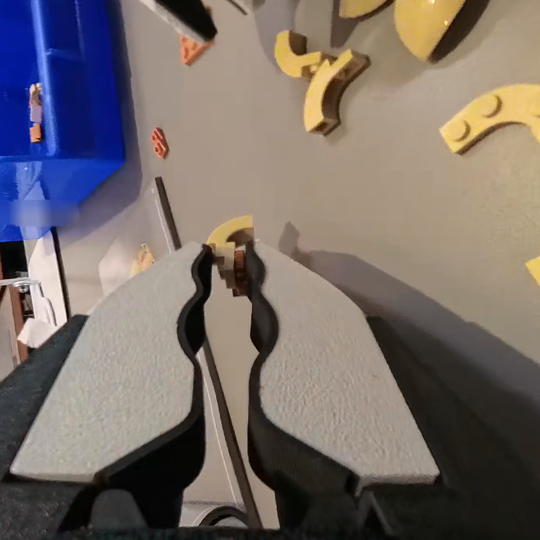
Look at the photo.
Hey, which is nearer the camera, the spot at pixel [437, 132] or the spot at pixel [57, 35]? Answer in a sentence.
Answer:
Weighing the spot at pixel [437, 132] against the spot at pixel [57, 35] for camera distance, the nearer is the spot at pixel [437, 132].
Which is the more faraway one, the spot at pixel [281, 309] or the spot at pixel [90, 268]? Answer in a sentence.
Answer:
From the camera's viewpoint, the farther of the spot at pixel [281, 309] and the spot at pixel [90, 268] is the spot at pixel [90, 268].
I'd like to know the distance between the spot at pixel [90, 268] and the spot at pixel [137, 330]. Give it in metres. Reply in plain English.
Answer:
Straight-line distance, the spot at pixel [90, 268] to the spot at pixel [137, 330]: 0.298 meters.
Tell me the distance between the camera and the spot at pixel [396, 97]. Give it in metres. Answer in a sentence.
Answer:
The spot at pixel [396, 97] appears at a camera distance of 0.128 meters.
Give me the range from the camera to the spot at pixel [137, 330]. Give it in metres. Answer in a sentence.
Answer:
Seen from the camera, the spot at pixel [137, 330] lies at a depth of 0.087 meters.
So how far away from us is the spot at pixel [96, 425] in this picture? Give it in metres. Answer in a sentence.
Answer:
As far as I can tell, the spot at pixel [96, 425] is 0.066 meters from the camera.
